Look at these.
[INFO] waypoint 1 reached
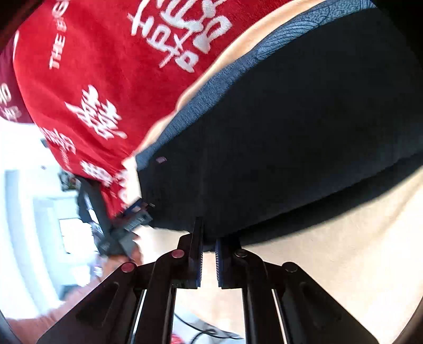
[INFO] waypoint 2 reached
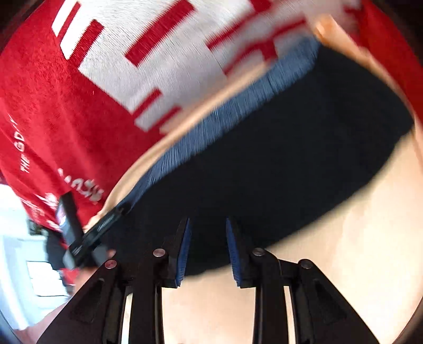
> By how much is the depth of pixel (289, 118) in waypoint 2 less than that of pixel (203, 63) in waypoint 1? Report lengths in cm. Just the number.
9.4
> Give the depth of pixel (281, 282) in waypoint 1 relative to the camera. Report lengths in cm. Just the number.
6.0
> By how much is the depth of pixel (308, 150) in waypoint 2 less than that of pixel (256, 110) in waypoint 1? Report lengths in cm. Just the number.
2.1
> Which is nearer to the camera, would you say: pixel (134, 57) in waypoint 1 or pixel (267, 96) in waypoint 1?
pixel (267, 96) in waypoint 1
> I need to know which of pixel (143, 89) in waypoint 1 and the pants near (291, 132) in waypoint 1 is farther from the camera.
pixel (143, 89) in waypoint 1
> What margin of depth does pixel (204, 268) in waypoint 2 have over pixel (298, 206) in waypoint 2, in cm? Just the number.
2.7
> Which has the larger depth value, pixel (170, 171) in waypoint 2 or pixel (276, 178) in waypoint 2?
pixel (170, 171) in waypoint 2
